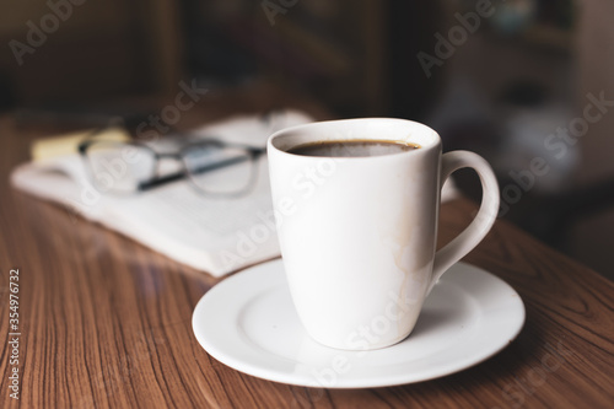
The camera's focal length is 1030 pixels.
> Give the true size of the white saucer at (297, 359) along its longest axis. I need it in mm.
159mm
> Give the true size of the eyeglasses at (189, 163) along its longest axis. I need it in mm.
125mm
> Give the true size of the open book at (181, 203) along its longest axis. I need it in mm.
293mm
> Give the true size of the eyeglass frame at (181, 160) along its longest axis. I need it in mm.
127mm
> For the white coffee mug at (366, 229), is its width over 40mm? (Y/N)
Y
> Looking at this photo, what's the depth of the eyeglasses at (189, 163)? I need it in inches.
29.6in
